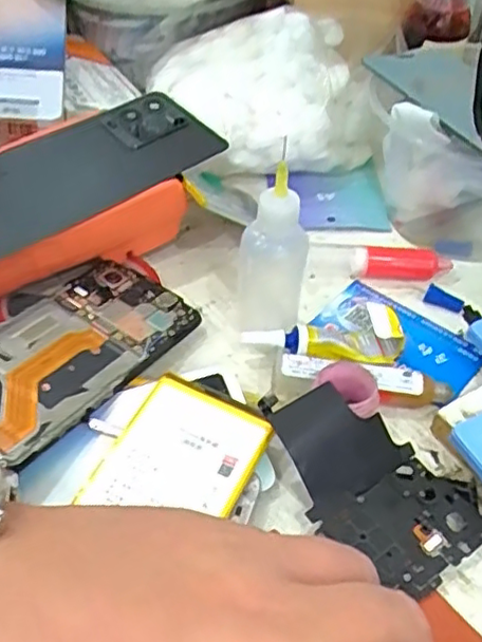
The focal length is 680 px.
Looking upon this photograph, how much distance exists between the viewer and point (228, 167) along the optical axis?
17.90 inches

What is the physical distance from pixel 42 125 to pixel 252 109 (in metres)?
0.13

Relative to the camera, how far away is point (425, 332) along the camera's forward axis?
38.3cm

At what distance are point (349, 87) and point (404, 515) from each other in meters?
0.30

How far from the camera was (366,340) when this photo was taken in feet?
1.22

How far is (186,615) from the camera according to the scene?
14.2cm

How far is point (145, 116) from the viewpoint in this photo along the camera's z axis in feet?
1.39

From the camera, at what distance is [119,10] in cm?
50.9

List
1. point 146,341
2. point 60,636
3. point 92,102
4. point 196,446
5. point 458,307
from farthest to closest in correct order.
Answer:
point 92,102 → point 458,307 → point 146,341 → point 196,446 → point 60,636

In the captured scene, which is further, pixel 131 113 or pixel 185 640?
pixel 131 113

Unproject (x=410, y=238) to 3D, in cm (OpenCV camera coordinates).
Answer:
(11.0, -5.3, 44.3)

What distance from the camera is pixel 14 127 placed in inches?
16.10

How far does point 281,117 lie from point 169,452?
9.50 inches

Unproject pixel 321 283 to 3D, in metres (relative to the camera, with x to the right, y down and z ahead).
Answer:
(0.049, -0.023, 0.413)

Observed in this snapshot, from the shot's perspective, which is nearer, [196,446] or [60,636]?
[60,636]

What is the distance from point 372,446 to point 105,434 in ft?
0.40

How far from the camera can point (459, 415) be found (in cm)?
32.0

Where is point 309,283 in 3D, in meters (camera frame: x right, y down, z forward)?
(0.041, -0.023, 0.414)

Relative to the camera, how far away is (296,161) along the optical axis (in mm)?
462

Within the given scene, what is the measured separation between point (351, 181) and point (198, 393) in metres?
0.23

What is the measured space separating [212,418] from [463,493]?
12.0 cm

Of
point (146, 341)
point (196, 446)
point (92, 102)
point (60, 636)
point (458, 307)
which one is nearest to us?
point (60, 636)

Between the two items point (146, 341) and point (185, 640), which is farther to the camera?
point (146, 341)
